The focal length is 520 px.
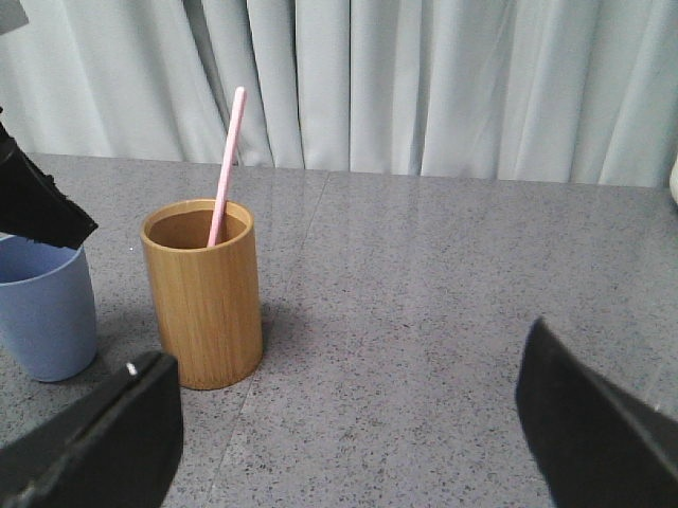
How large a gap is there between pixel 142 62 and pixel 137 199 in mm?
208

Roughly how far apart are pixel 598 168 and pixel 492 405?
497 mm

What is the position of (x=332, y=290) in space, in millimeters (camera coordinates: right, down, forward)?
(-4, 50, 532)

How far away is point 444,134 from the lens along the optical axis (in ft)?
2.48

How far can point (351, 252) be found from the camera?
59.8 centimetres

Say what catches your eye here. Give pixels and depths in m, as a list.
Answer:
- tan bamboo holder (203, 291): 0.368 m

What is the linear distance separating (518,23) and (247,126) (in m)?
0.40

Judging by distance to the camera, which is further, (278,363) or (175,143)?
(175,143)

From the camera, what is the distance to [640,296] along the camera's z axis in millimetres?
525

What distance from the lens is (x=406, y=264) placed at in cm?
57.6

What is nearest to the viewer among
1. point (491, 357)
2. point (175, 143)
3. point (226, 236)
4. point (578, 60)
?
point (226, 236)

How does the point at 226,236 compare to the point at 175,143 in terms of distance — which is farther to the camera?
the point at 175,143

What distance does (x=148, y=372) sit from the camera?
101 millimetres

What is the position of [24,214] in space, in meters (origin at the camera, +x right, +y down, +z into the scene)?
(-0.198, -0.017, 0.335)

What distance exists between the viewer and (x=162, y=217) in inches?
15.80

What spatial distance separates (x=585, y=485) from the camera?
0.09 meters

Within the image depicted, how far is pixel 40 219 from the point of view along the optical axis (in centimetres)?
34.4

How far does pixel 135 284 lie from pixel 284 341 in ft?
0.61
